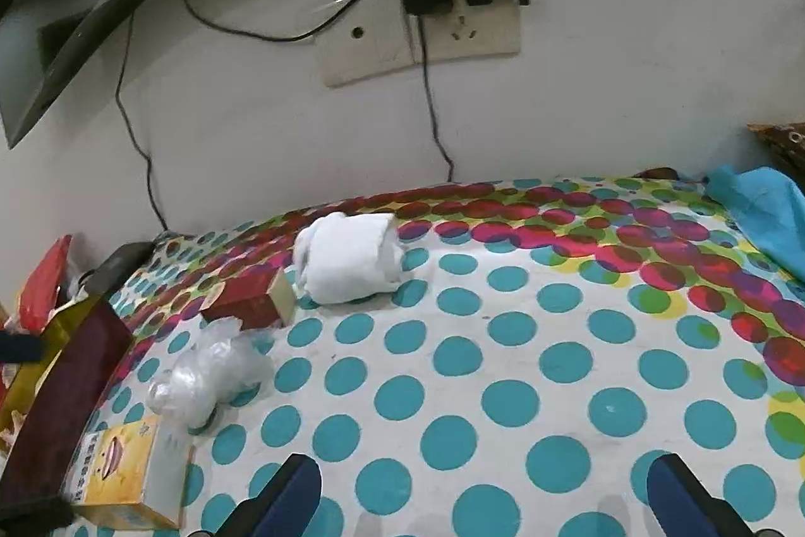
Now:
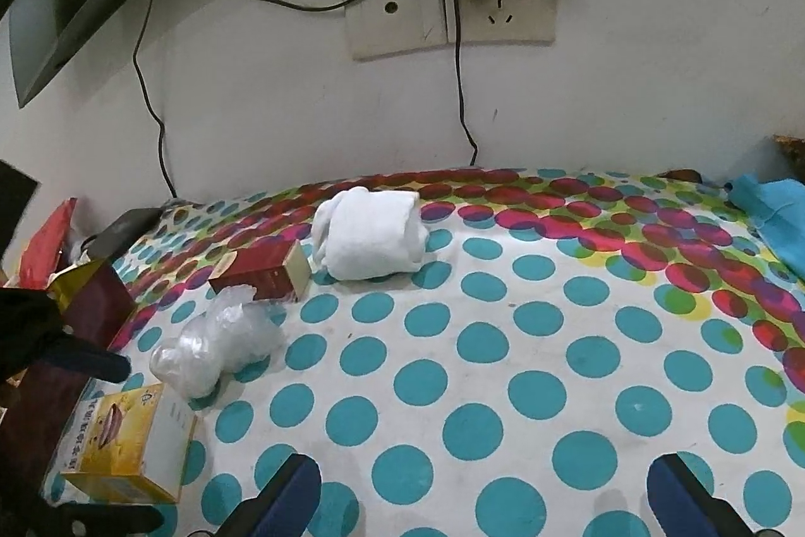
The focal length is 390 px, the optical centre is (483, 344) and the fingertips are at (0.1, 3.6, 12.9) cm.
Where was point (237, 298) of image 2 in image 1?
[225, 332]
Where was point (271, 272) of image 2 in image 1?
[257, 301]
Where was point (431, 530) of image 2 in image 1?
out of view
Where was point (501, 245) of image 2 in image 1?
[476, 259]
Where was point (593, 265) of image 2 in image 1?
[567, 272]
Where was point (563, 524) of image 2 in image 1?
[538, 527]
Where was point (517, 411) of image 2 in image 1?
[491, 420]
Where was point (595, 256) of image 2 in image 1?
[569, 262]
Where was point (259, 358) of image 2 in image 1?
[250, 387]
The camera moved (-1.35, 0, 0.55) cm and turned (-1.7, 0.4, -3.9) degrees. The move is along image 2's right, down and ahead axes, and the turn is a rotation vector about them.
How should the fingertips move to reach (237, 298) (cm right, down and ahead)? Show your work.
Match in image 1: (225, 332)
Lens distortion: too large to triangulate
Depth ≈ 16.6 cm
Right of the camera ≈ -12.3 cm
Down from the camera ≈ -2.3 cm
Offset = (right, down, depth) - fingertips = (-12.3, -2.3, 16.6) - (0.1, 3.6, 12.9) = (-12.4, -5.9, 3.7) cm
Between the fingers? no
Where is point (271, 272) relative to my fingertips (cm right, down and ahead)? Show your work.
Match in image 1: (257, 301)
Lens distortion: too large to triangulate
Depth ≈ 19.9 cm
Right of the camera ≈ -12.3 cm
Down from the camera ≈ -4.2 cm
Offset = (right, down, depth) - fingertips = (-12.3, -4.2, 19.9) - (0.1, 3.6, 12.9) = (-12.4, -7.8, 7.0) cm
Between the fingers? no
